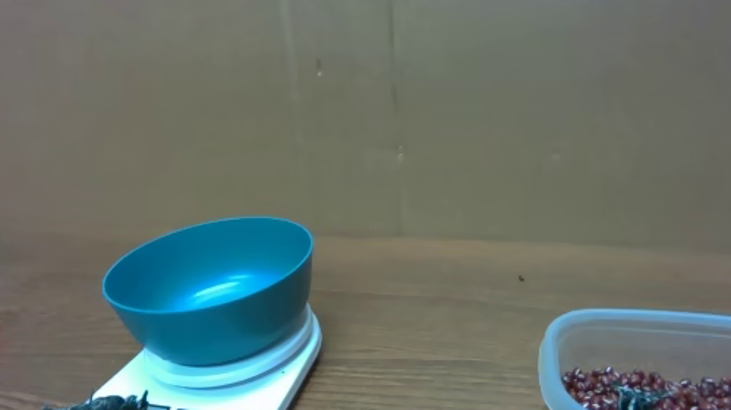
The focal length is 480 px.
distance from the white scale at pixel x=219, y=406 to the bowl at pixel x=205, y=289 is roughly 14.4 cm
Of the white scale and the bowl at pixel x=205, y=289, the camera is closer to the white scale.
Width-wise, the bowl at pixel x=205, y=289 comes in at 13.5 cm.
